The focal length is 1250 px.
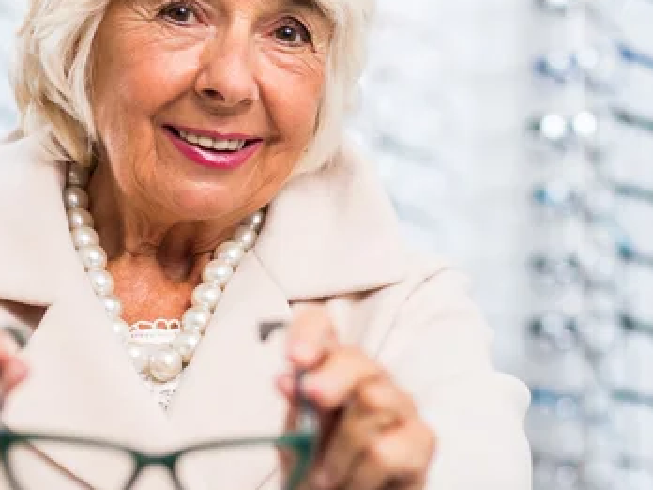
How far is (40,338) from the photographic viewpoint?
1.29 meters

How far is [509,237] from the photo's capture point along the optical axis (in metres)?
3.09

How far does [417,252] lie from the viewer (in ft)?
4.65

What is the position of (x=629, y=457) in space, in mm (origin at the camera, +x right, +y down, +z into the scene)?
(693, 486, 2885)

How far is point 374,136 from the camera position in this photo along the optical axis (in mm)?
3019

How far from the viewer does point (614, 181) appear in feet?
9.68

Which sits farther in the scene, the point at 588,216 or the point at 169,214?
the point at 588,216

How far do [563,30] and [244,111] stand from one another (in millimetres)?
1822

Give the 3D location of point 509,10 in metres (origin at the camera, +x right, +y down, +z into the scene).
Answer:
(0.45, -0.58, 3.14)

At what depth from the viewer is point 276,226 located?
1.41 m

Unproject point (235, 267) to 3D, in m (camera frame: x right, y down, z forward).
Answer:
(-0.10, 0.03, 1.42)

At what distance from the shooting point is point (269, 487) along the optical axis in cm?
125

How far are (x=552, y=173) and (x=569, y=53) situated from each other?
27cm

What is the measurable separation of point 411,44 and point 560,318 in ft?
2.52

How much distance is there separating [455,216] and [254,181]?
184 cm

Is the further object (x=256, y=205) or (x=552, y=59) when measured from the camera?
(x=552, y=59)

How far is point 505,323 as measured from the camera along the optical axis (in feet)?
10.0

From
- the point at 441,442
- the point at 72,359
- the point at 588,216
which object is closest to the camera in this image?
the point at 441,442

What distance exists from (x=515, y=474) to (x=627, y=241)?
193 cm

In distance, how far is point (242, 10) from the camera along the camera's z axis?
1.27m

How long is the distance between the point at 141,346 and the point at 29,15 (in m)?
0.40

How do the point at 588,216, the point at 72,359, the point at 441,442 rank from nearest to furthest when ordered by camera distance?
the point at 441,442, the point at 72,359, the point at 588,216

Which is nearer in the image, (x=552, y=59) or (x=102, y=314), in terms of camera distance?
(x=102, y=314)
